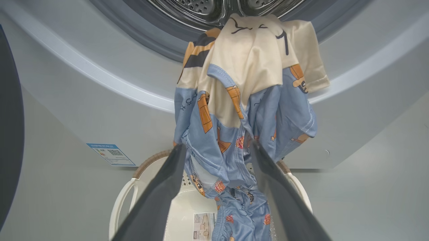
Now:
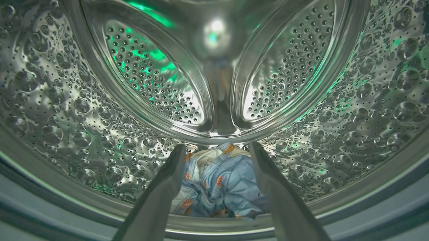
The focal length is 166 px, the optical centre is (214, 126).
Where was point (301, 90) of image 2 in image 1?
out of view
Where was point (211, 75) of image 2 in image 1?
out of view
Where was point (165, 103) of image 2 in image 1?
out of view
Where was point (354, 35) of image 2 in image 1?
out of view
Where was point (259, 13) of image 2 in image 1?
out of view
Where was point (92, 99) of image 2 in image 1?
out of view
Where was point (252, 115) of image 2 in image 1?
[256, 2]
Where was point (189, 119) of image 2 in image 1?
[199, 8]
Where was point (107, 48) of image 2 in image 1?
out of view
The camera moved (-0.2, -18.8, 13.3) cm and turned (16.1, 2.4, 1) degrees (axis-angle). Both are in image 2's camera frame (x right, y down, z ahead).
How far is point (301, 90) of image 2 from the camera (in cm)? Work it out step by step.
In image 1: out of view, so can't triangulate
Estimated depth ≈ 38.2 cm
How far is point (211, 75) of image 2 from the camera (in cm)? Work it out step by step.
In image 1: out of view, so can't triangulate
Estimated depth ≈ 35.4 cm
